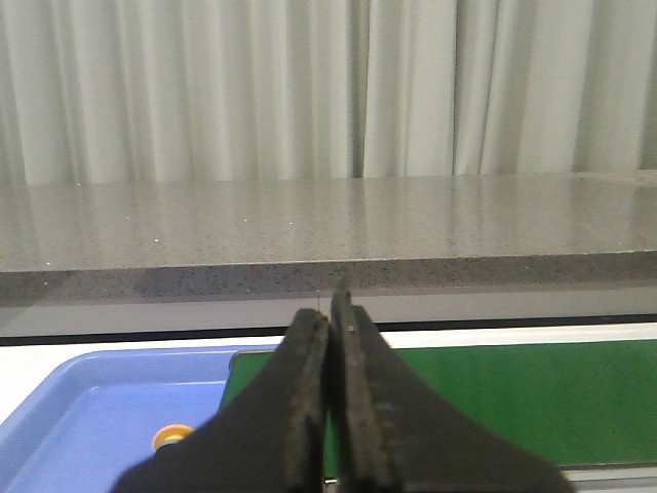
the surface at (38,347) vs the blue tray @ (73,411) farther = surface at (38,347)
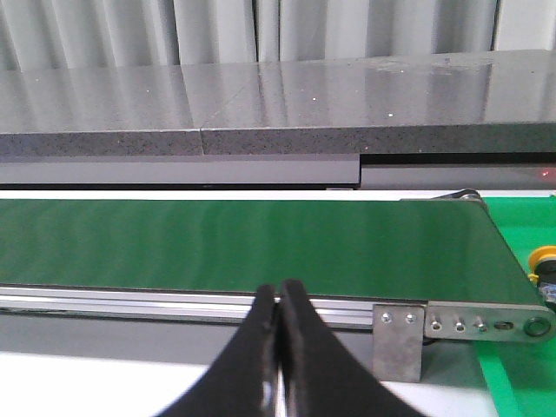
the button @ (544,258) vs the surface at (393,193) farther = surface at (393,193)
